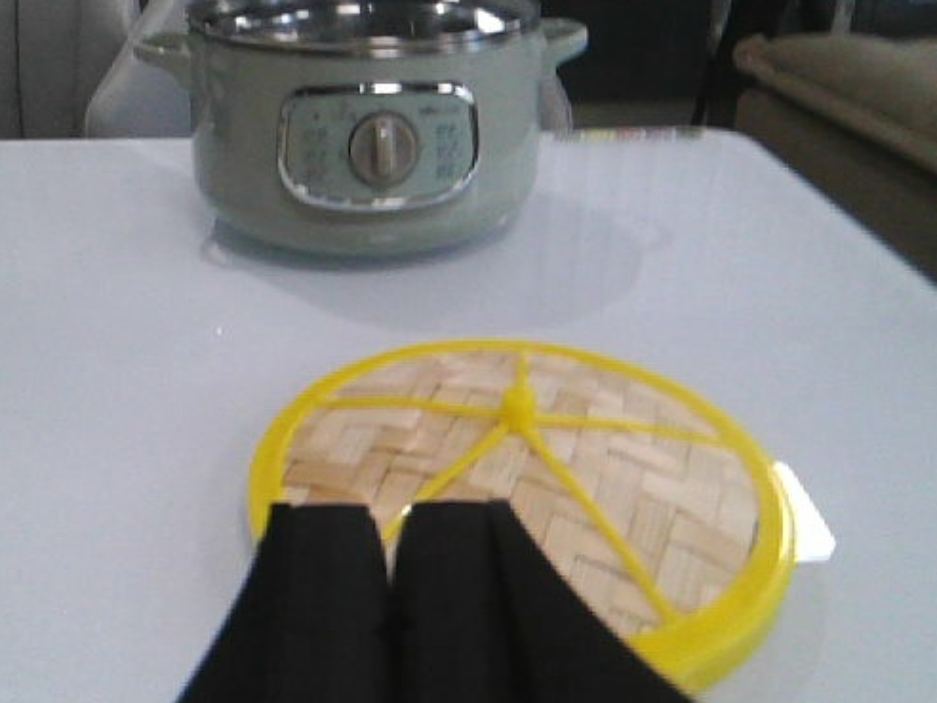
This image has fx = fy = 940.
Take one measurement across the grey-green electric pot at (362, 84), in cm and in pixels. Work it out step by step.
True span ~ 25.9 cm
Edge pixels: (191, 5), (529, 194)
Span in pixels = sqrt((529 - 191)**2 + (194 - 5)**2) = 387 px
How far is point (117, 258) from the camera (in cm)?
62.9
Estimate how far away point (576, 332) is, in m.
0.539
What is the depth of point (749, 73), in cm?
162.8
